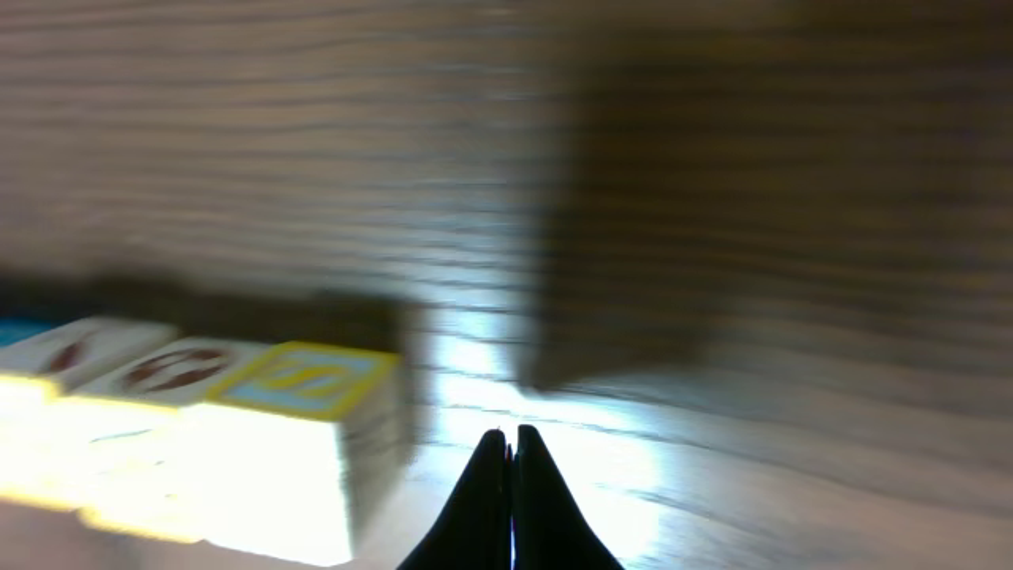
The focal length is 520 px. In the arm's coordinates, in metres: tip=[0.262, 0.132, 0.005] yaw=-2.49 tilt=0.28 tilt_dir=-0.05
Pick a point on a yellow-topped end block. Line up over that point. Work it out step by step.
Yellow-topped end block: at (296, 425)
Spot straight below the gripper: (519, 422)
Gap right in the picture ≈ -0.030 m
Gap up in the picture ≈ 0.014 m
Picture right, in the arm's axes = (cos(yaw), sin(yaw)) = (cos(-2.49), sin(-2.49)) = (-0.795, -0.606)
Picture up, in the arm's axes = (-sin(yaw), cos(yaw)) = (0.606, -0.795)
Move = gap right × picture right + gap up × picture up = -0.030 × (-0.795, -0.606) + 0.014 × (0.606, -0.795) = (0.032, 0.007) m
New position = tip + move = (0.262, 0.132) + (0.032, 0.007) = (0.294, 0.139) m
Length of the move = √(0.032² + 0.007²) = 0.033 m
Lined up before moving (within 0.02 m)? 0.033 ≥ 0.02, so no
